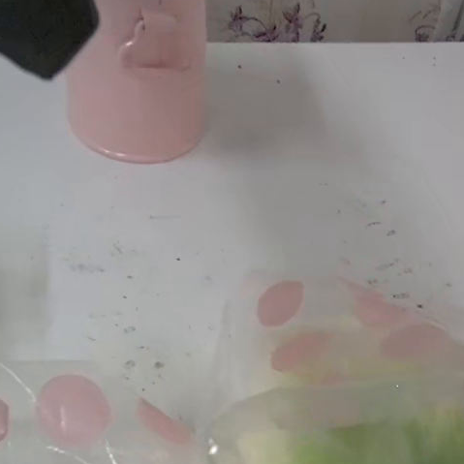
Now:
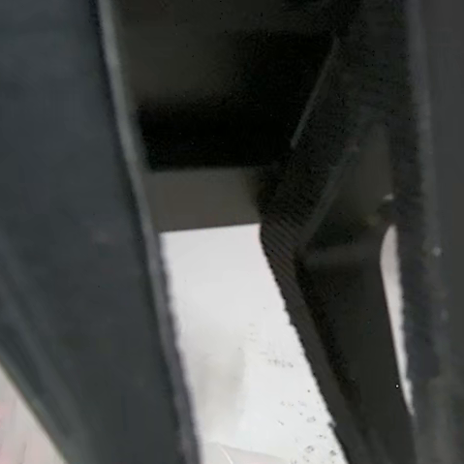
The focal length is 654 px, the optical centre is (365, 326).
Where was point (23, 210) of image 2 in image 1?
moved
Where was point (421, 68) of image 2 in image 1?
moved
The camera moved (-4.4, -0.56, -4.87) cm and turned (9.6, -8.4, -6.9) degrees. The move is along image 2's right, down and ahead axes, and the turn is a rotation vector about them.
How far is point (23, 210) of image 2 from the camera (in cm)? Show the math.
Same point in image 1: it moved, so can't triangulate
Depth ≈ 6.7 cm
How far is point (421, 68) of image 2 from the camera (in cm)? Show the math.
Same point in image 1: it moved, so can't triangulate
Depth ≈ 8.4 cm
